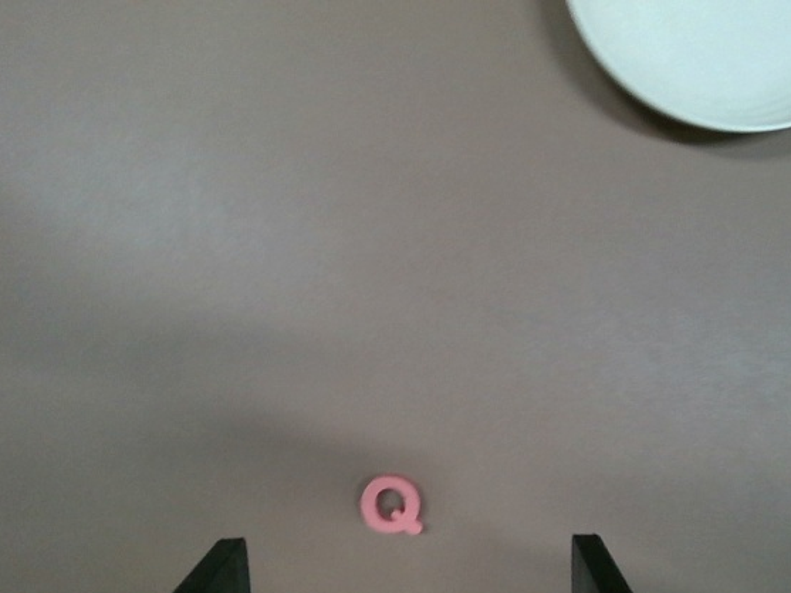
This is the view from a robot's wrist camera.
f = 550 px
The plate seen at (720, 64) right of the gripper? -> yep
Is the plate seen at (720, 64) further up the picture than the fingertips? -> Yep.
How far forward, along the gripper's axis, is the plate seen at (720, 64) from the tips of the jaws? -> Still 172 mm.
